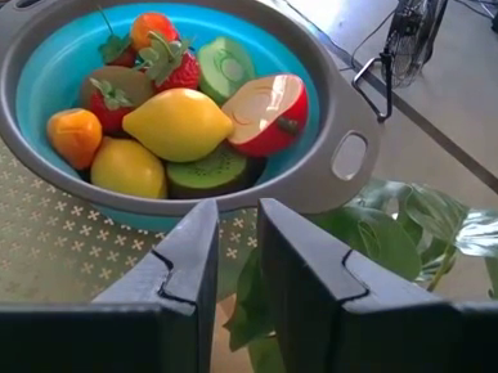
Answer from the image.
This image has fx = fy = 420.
Q: Measuring distance in pixels from the image's bottom edge, which of the toy strawberry @ x=171, y=63 or the orange fruit @ x=73, y=126 is farther?
(1) the toy strawberry
(2) the orange fruit
A: 1
Q: If the picture were reflected across its vertical centre line, is the toy strawberry @ x=171, y=63 then to the left or right of the orange fruit @ x=73, y=126?
(1) left
(2) right
A: 1
Q: Which of the orange fruit @ x=73, y=126 or the toy strawberry @ x=171, y=63 would come nearer the other if slid rightward in the camera's view?
(1) the orange fruit
(2) the toy strawberry
A: 1
Q: Suppose the image is cut in two down the middle and only the left piece is saved. Is the part of the bowl @ x=48, y=31 in the saved piece?
(1) yes
(2) no
A: 1
Q: Scanning the photo bottom row first and moving up, which gets encountered earlier, the toy strawberry @ x=171, y=63 or the orange fruit @ x=73, y=126?
(1) the toy strawberry
(2) the orange fruit
A: 2
